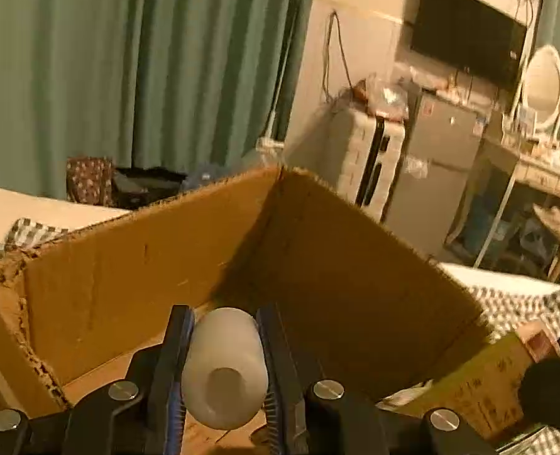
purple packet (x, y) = not found
